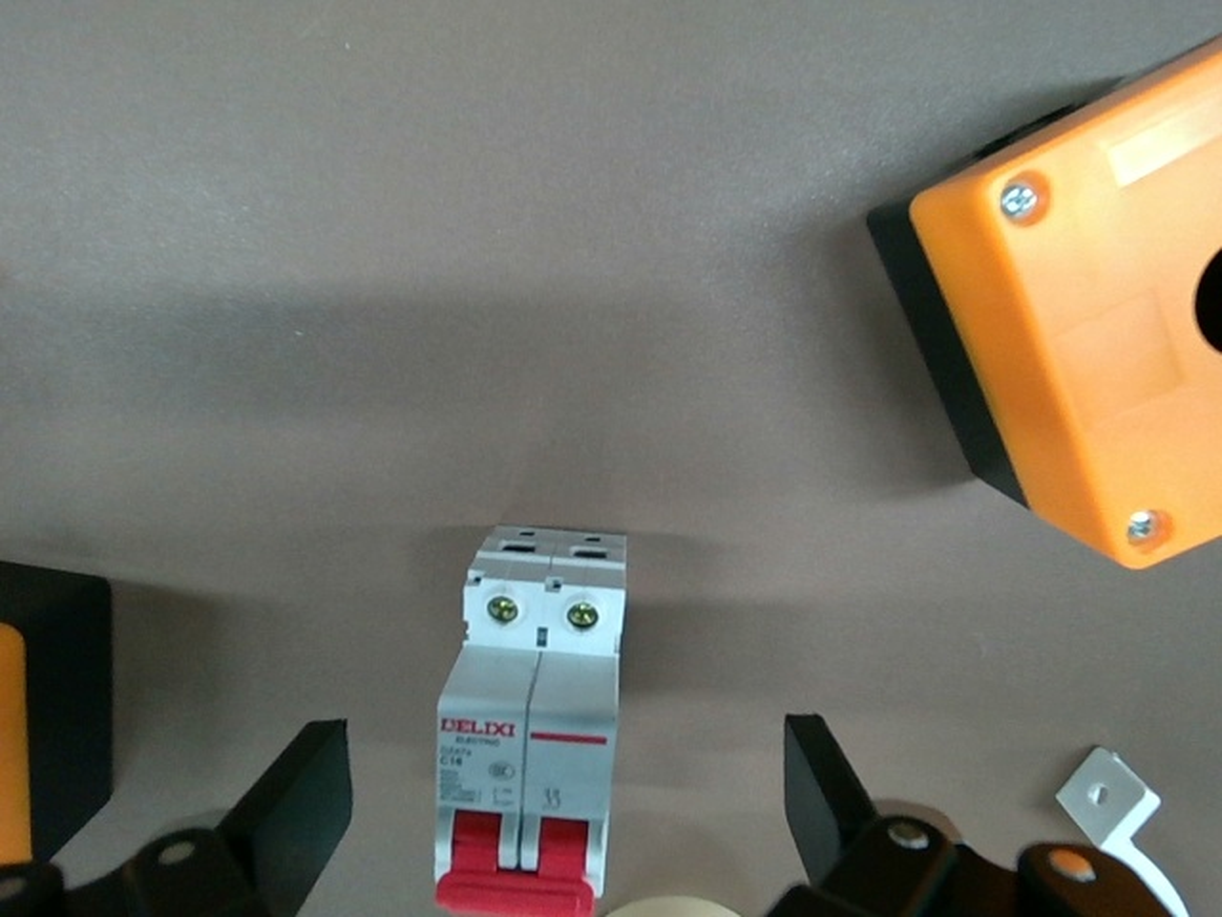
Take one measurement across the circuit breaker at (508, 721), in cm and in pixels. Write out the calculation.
Real size ≈ 3.6 cm
Endpoints: (437, 717), (618, 728)
Size in pixels = √((618 - 437)² + (728 - 717)²) = 181 px
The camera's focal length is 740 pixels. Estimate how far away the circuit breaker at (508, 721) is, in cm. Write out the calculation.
Depth = focal length × real size / size in pixels = 740 × 3.6 / 181 = 14.7 cm
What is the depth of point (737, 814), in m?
0.223
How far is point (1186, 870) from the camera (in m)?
0.223
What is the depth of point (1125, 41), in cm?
16.9
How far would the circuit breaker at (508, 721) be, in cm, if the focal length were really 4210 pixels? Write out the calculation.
Depth = focal length × real size / size in pixels = 4210 × 3.6 / 181 = 83.7 cm
